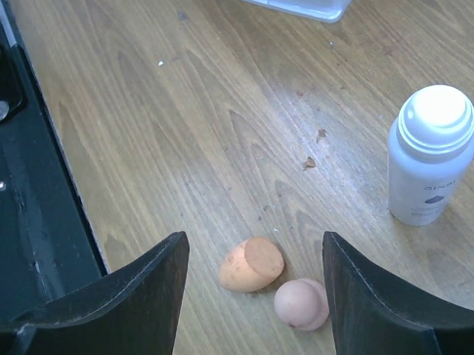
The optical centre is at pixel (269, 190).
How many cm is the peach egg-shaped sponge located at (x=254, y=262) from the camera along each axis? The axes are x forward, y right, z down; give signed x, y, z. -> (29.3, -1.1, 5.5)
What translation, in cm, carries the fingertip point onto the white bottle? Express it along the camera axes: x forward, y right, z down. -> (1.8, 7.8, -4.4)
